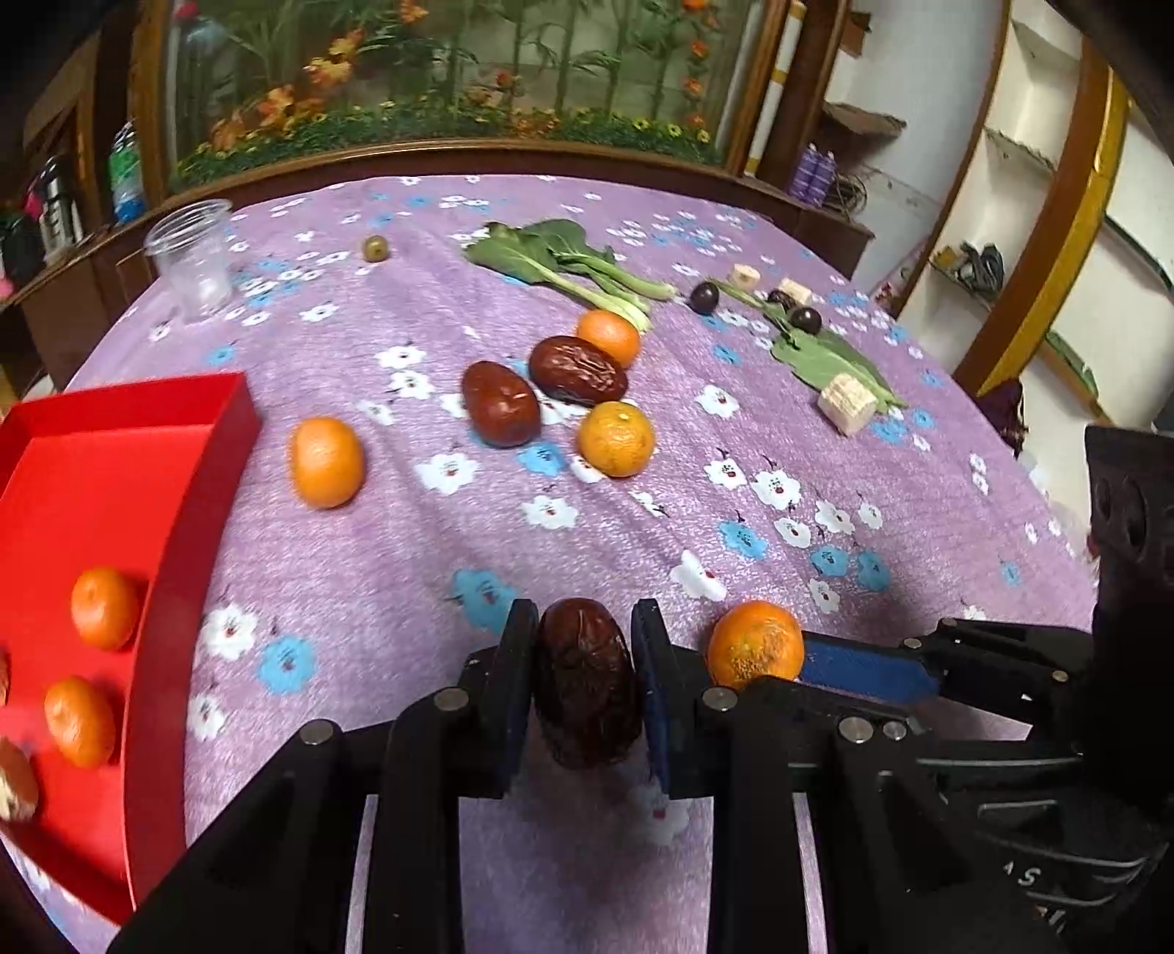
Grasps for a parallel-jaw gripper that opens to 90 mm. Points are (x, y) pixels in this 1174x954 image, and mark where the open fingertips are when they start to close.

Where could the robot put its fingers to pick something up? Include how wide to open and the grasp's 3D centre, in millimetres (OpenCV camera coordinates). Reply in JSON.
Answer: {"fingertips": [[266, 462], [421, 456]], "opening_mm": 74, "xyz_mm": [-104, -15, 170]}

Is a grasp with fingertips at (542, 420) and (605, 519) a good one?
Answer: No

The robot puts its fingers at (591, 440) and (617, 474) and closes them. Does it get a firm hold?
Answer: No

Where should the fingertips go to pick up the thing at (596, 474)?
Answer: [[565, 423], [669, 478]]

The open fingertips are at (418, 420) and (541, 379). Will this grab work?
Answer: No

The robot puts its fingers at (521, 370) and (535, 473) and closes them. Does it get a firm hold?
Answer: No

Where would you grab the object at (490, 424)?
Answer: [[456, 369], [547, 467]]

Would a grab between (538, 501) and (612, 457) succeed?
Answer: No

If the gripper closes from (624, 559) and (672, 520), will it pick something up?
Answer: Yes

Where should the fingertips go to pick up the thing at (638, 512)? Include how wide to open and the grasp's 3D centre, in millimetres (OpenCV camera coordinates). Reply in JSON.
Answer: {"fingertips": [[634, 570], [682, 528]], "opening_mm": 31, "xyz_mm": [29, 21, 175]}

